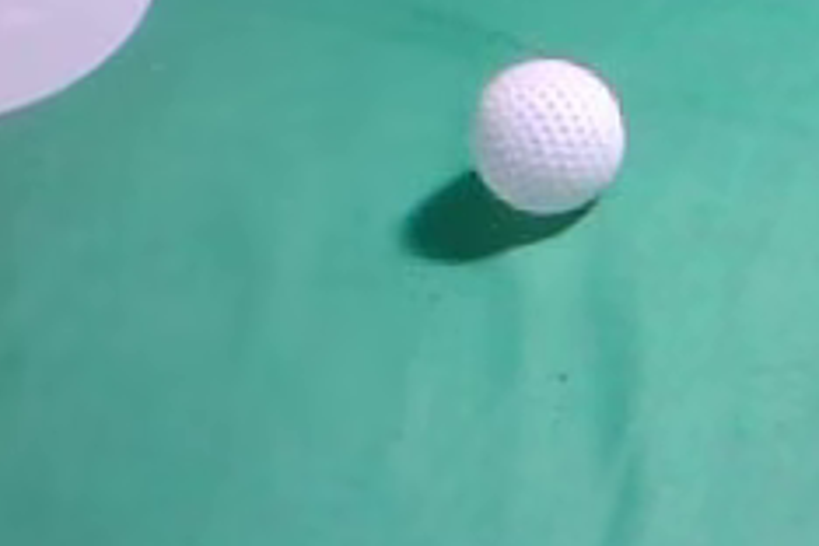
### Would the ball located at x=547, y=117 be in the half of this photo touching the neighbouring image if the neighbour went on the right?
yes

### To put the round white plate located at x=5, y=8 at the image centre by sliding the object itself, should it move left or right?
right

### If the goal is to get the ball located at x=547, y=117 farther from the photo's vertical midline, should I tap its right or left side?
left

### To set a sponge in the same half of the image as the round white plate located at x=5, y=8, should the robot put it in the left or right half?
left

